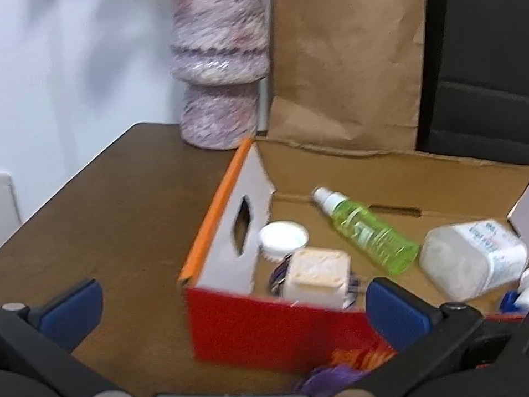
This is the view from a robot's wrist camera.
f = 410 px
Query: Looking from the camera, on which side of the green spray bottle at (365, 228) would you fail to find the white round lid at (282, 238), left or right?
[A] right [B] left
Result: A
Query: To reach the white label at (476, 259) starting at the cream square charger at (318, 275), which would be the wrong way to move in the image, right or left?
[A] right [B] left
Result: B
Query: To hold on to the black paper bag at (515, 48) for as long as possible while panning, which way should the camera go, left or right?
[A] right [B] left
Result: A
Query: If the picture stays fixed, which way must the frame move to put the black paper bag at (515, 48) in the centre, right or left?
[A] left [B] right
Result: B
